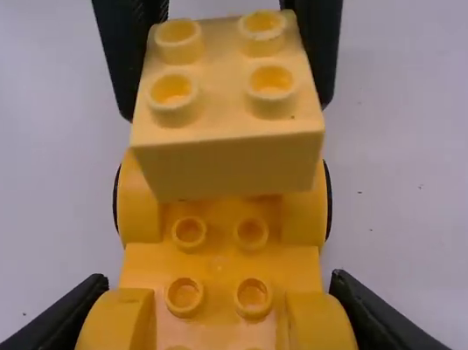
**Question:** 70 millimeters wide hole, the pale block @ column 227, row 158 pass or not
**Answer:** Yes

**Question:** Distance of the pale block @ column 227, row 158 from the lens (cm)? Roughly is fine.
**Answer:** Around 6 centimeters

